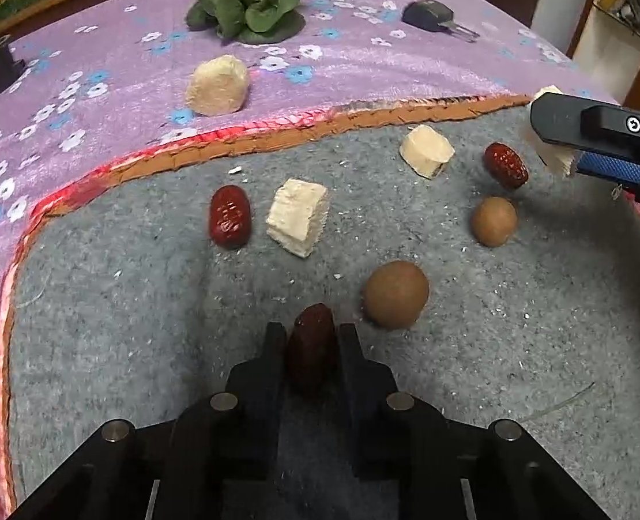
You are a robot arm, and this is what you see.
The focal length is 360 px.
What's the range from the camera to the dark red date at pixel 313,345? Report lengths in cm. Reply in plain English.

Along the camera's viewing axis, the dark red date at pixel 313,345 is 11.7 cm out.

Let me know the depth of the smaller longan at pixel 494,221. Report lengths in cm. Reply in plain English.

The z-distance from the camera to the smaller longan at pixel 494,221 is 14.6 cm.

Work out which of the table at pixel 82,117 and the grey felt mat at pixel 111,336 is closer to the camera. Reply in plain English.

Of the grey felt mat at pixel 111,336 and the table at pixel 82,117, the one nearer the lens is the grey felt mat.

Find the depth of the spot at pixel 454,73. Report lengths in cm. Reply in plain English.

The z-distance from the camera to the spot at pixel 454,73 is 25.8 cm.

Work out how far the glossy red date at pixel 229,217 is from the camera's viewpoint. Report lengths in cm. Reply in plain English.

From the lens, the glossy red date at pixel 229,217 is about 14.3 cm away.

Where along the depth axis is the spot at pixel 434,0, counting from the camera? Report lengths in cm. Reply in plain English.

Along the camera's viewing axis, the spot at pixel 434,0 is 31.7 cm out.

How far into the scene is the round brown longan at pixel 395,294, counting from the camera? Report lengths in cm. Reply in plain English.

The range from the camera to the round brown longan at pixel 395,294 is 12.1 cm.

The spot at pixel 339,18 is it farther from camera than the spot at pixel 305,448? Write 1 for yes and 0 for no.

1

